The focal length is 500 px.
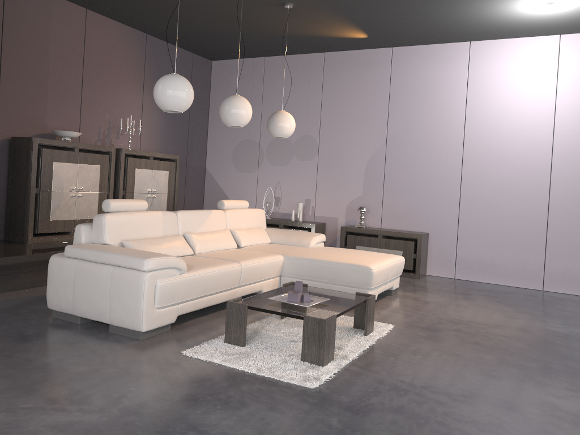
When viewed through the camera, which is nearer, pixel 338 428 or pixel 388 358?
pixel 338 428

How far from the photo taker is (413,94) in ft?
21.8

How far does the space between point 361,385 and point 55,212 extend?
3.95 meters

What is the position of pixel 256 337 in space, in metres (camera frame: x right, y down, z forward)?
(-0.23, 0.98, 3.38)

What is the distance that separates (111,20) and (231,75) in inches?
84.8

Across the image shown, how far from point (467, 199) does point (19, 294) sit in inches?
197

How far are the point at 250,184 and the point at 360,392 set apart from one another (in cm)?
541

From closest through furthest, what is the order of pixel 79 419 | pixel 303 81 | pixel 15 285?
pixel 79 419
pixel 15 285
pixel 303 81

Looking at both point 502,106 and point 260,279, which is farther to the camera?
point 502,106

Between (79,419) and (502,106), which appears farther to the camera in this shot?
(502,106)

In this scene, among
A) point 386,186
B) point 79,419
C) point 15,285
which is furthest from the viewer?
point 386,186

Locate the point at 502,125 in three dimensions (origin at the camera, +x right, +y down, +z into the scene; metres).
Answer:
(2.60, -0.82, 6.12)

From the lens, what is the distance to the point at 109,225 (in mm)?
3730

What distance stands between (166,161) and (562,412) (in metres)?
5.43

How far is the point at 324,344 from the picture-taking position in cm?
290

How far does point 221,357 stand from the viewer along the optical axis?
9.65 feet

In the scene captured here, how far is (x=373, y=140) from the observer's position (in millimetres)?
6872

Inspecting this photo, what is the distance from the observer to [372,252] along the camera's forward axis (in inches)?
203

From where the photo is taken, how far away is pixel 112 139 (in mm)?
6444

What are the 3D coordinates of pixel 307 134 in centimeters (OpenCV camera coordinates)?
(25, -85, 734)

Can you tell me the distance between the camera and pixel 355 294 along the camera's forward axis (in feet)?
12.2

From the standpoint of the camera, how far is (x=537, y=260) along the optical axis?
5920mm

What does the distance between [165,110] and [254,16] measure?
2.56 meters
